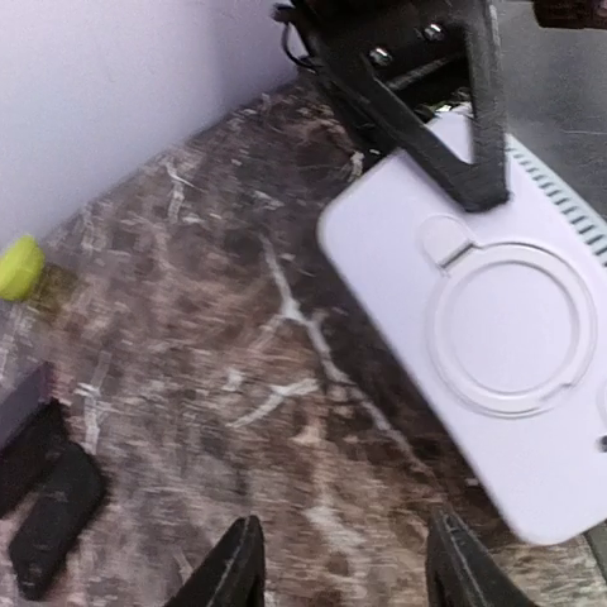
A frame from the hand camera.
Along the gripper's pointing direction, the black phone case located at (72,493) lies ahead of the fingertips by 14.2 centimeters.
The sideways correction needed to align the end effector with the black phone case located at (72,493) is 22.6 centimeters to the left.
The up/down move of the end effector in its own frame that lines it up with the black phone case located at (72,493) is 17.9 centimeters down.
